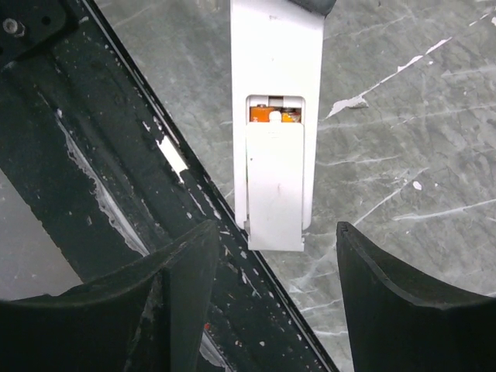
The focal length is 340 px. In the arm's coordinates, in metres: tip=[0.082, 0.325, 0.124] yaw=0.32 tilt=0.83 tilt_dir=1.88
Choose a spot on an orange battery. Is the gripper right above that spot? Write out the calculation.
Orange battery: at (260, 111)
Going straight down, the gripper lands at: (275, 225)
Gap right in the image ≈ -0.006 m
Gap up in the image ≈ 0.049 m
Image right, in the arm's axes = (cos(yaw), sin(yaw)) = (cos(0.32), sin(0.32)) = (0.949, 0.315)
Image up, in the arm's axes = (-sin(yaw), cos(yaw)) = (-0.315, 0.949)
Move = gap right · image right + gap up · image up = -0.006 · (0.949, 0.315) + 0.049 · (-0.315, 0.949) = (-0.021, 0.045) m
New position = tip + move = (0.082, 0.325) + (-0.021, 0.045) = (0.061, 0.370) m
Distance to move = √((-0.021)² + 0.045²) = 0.050 m
Lined up (within 0.02 m)? 0.050 ≥ 0.02, so no
